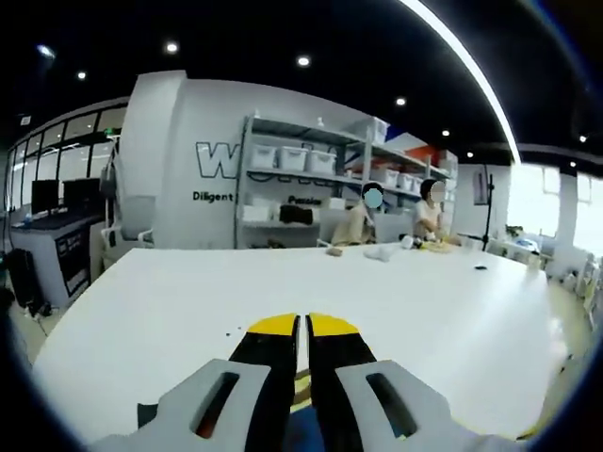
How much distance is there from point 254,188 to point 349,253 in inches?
71.26

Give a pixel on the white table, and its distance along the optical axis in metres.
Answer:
(405, 301), 0.523 metres

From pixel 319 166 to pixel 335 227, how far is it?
691mm

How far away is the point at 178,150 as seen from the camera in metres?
1.96

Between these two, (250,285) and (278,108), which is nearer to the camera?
(250,285)

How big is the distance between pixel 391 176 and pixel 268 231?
190.7 centimetres

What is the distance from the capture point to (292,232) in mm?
2563

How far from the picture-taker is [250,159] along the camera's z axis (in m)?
1.92

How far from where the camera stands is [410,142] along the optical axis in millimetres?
3583

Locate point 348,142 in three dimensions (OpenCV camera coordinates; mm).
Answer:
(571, -1130, 2503)

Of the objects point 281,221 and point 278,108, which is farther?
point 278,108

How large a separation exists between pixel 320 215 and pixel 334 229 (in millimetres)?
219

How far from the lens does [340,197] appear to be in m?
2.99

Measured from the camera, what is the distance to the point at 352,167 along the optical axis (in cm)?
299.5

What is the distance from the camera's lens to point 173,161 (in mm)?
1961

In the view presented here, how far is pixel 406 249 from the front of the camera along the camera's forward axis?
1183mm

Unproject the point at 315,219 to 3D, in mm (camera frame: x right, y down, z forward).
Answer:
(103, -71, 2239)
